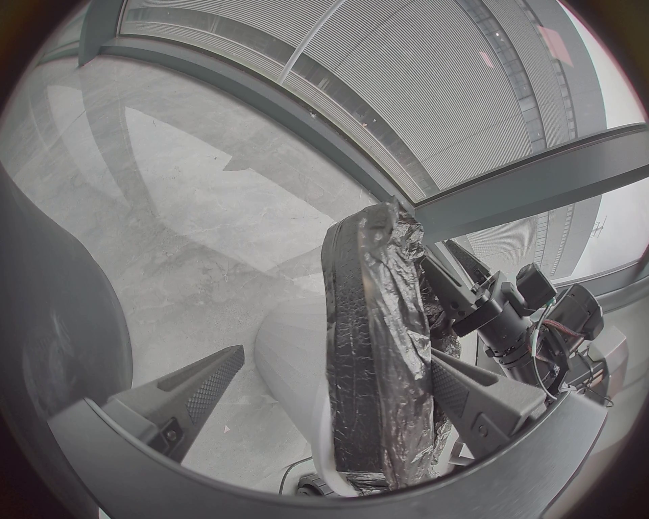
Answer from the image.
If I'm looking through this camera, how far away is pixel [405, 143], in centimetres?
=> about 41.8 centimetres
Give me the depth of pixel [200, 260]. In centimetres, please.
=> about 24.8 centimetres
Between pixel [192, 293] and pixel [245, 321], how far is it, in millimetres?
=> about 97 millimetres
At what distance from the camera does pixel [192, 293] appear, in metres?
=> about 0.232 metres
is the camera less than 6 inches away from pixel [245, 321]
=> no
